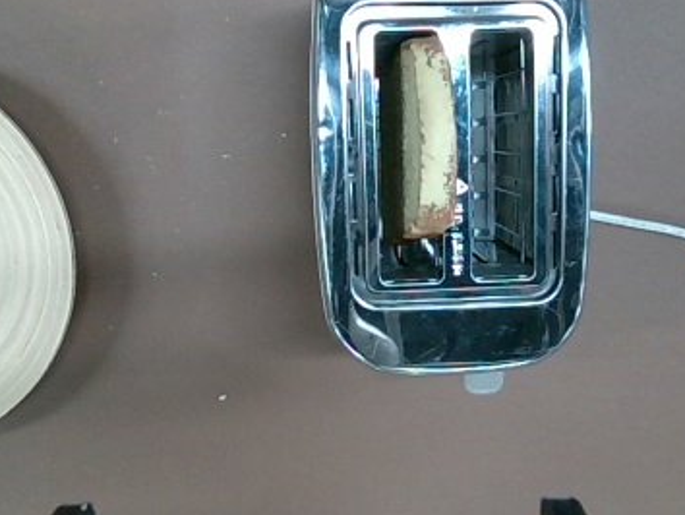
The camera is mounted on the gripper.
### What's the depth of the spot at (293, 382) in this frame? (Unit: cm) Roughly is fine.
62 cm

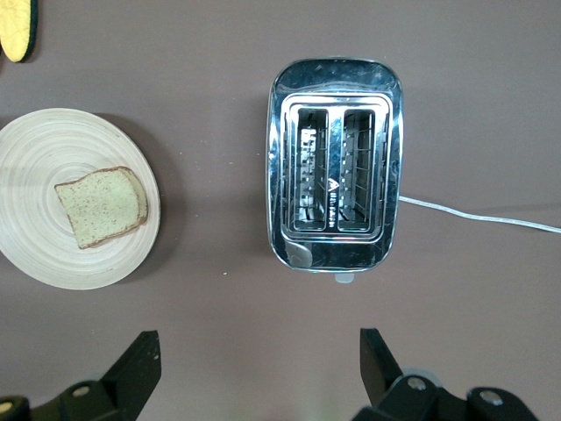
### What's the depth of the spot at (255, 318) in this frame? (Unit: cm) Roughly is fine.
62 cm

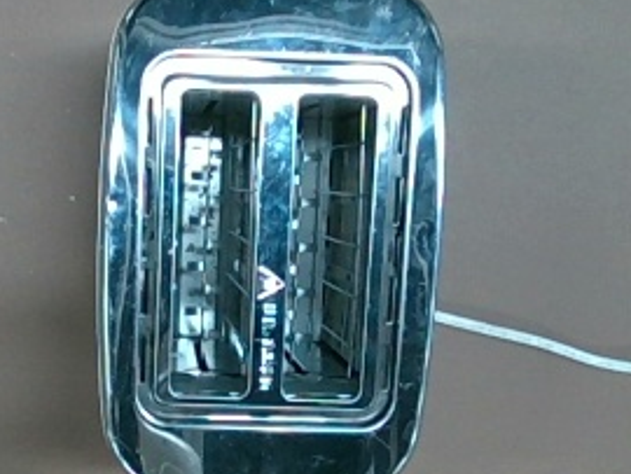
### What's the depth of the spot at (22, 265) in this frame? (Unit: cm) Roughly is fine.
56 cm

